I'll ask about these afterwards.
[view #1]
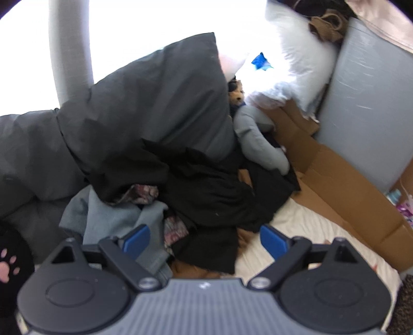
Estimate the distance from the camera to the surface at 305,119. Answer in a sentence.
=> The distance between the camera and the surface at 305,119 comes out to 65.1 cm.
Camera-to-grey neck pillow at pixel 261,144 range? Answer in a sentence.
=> The distance from the camera to the grey neck pillow at pixel 261,144 is 60.8 cm.
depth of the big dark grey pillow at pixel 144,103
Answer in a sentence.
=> From where the picture was taken, the big dark grey pillow at pixel 144,103 is about 39.9 cm away.
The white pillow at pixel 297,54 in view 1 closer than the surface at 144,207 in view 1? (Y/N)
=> N
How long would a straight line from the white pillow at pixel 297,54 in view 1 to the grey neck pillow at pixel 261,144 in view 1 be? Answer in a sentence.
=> The distance separating the white pillow at pixel 297,54 in view 1 and the grey neck pillow at pixel 261,144 in view 1 is roughly 36.2 cm.
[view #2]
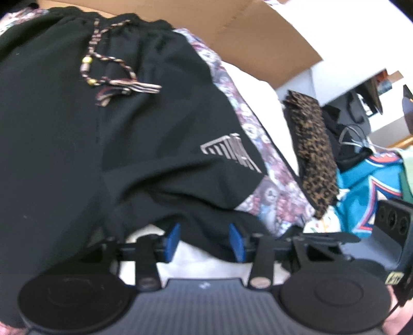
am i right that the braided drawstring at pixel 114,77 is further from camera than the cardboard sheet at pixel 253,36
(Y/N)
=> N
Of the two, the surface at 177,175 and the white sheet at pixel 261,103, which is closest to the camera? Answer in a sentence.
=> When the surface at 177,175 and the white sheet at pixel 261,103 are compared by distance to the camera, the closer is the surface at 177,175.
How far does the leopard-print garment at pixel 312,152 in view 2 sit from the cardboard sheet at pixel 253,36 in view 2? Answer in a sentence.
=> As the crow flies, the cardboard sheet at pixel 253,36 in view 2 to the leopard-print garment at pixel 312,152 in view 2 is 33.0 cm.
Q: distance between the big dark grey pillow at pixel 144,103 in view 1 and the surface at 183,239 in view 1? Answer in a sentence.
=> The estimated distance from the surface at 183,239 in view 1 to the big dark grey pillow at pixel 144,103 in view 1 is 34.4 cm.
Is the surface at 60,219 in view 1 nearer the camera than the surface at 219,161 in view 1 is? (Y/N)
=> Y
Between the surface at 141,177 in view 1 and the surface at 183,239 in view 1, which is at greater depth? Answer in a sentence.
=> Comparing the surface at 141,177 in view 1 with the surface at 183,239 in view 1, the object at greater depth is the surface at 183,239 in view 1.
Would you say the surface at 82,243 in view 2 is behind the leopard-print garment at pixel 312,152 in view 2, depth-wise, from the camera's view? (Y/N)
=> N
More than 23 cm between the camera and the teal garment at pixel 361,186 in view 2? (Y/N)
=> Y
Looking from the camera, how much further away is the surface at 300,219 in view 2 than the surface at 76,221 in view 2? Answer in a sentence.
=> The surface at 300,219 in view 2 is farther from the camera than the surface at 76,221 in view 2 by 17.9 cm.
